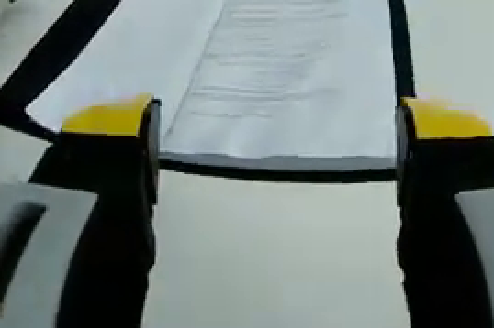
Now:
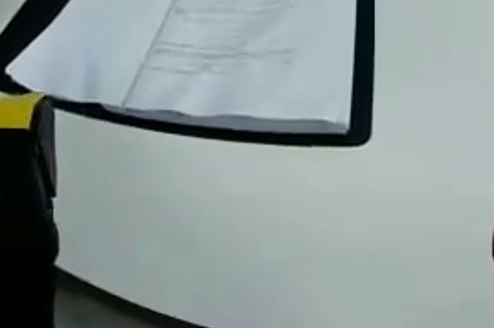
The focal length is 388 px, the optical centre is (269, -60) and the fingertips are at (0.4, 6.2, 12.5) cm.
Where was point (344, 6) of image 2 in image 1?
[379, 46]
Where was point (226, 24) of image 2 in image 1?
[264, 67]
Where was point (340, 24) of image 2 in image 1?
[378, 64]
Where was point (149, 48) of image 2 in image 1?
[185, 92]
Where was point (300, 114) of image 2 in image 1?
[346, 152]
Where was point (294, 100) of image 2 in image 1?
[341, 139]
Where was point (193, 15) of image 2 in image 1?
[228, 59]
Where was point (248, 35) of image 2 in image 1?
[288, 78]
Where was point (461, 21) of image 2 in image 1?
[492, 56]
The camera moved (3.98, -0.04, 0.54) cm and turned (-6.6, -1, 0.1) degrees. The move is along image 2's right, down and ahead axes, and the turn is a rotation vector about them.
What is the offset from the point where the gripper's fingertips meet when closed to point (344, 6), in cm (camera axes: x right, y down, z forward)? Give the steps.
In image 1: (379, 46)
Lens distortion: too large to triangulate
Depth: about 32.5 cm
Right of the camera = (x - centre x) * depth / focal length = (344 - 269) * 32.5 / 388 = 6.3 cm
Down from the camera = (y - centre y) * depth / focal length = (6 - (-60)) * 32.5 / 388 = 5.5 cm
Offset = (right, down, depth) - fingertips = (6.3, 5.5, 32.5) - (0.4, 6.2, 12.5) = (5.9, -0.7, 20.0) cm
Between the fingers? no
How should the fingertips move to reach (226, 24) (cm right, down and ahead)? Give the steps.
In image 1: (264, 67)
Lens distortion: small
With the camera's turn undone = (264, 67) rotated by (6.6, 1, -0.1) degrees = (271, 19)
Disparity in x = 271 - 226 = 45 px
Pixels from centre = 271 - 269 = 2 px
Depth = (focal length * move right - pixels from centre * move ahead) / disparity = (388 * 3.98 - 2 * 0.54) / 45 = (1544.24 - 1.08) / 45 = 1543.16 / 45 = 34.3 cm
Right of the camera: about -3.8 cm
Down from the camera: about 7.6 cm
Offset = (right, down, depth) - fingertips = (-3.8, 7.6, 34.3) - (0.4, 6.2, 12.5) = (-4.2, 1.4, 21.8) cm
Between the fingers? no
